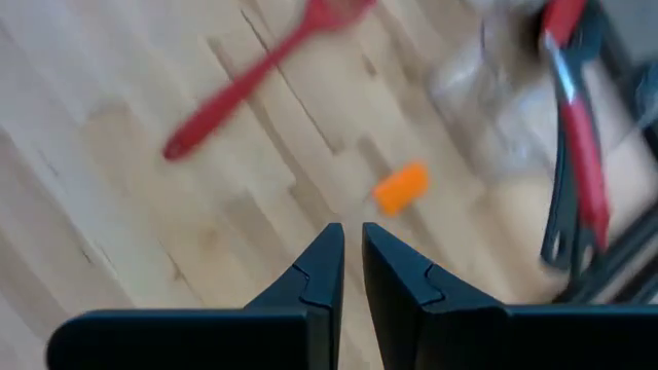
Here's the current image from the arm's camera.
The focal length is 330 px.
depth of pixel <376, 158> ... 34.2 cm.
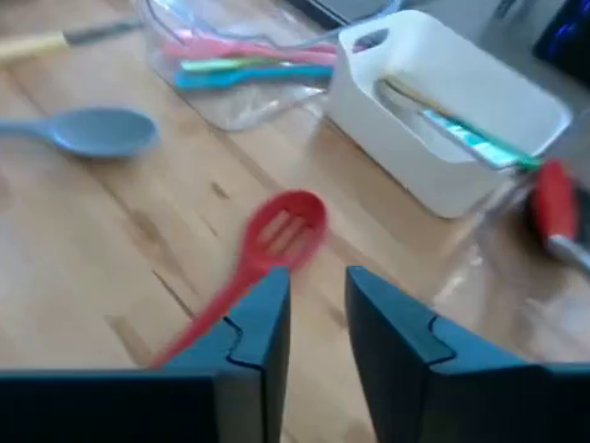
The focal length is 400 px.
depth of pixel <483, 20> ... 254.4 cm.
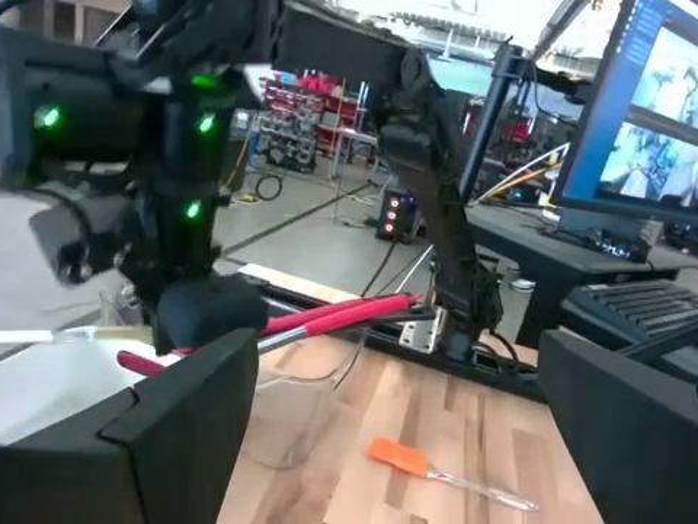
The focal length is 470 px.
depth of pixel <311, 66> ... 34.3 cm.
